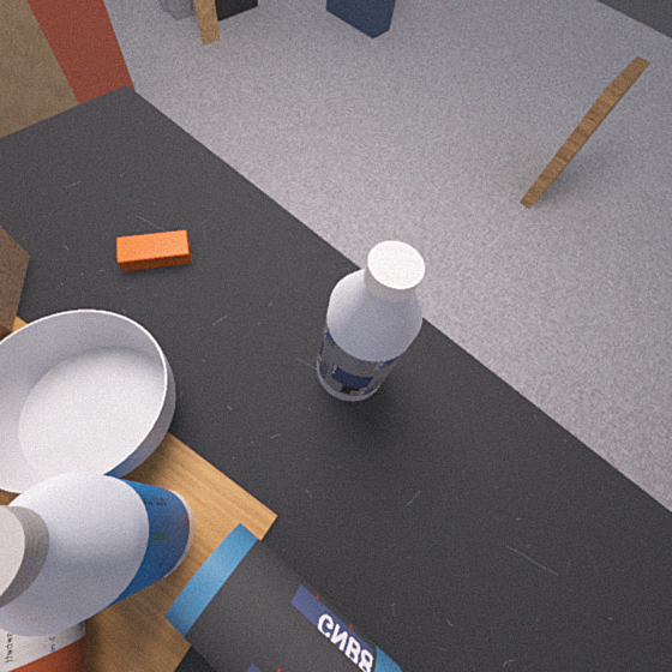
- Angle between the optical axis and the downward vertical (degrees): 27
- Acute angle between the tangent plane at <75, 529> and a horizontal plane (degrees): 63
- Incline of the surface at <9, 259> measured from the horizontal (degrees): 90
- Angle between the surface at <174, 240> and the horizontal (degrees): 0
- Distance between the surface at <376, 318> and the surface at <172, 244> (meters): 0.23
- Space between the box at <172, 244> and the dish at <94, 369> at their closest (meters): 0.07
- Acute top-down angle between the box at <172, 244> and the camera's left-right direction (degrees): 15
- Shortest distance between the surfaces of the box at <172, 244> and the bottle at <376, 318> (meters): 0.15
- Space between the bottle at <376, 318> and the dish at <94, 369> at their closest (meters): 0.11
